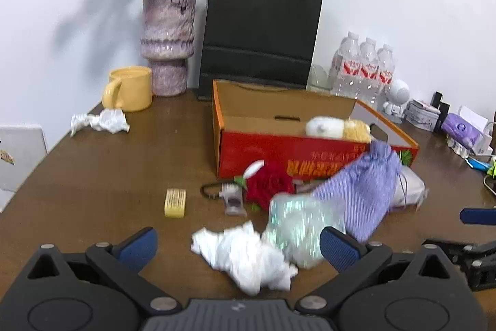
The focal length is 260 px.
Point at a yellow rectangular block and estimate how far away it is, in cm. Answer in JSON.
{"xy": [176, 203], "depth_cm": 26.8}
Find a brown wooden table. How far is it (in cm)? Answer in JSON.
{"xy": [104, 176], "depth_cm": 30.8}
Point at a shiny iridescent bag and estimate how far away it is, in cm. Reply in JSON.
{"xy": [297, 228], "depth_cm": 20.9}
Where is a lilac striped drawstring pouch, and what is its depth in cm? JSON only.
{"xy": [363, 190], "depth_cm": 29.8}
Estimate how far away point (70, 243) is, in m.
0.211
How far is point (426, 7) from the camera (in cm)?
54.3
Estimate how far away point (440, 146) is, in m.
0.595
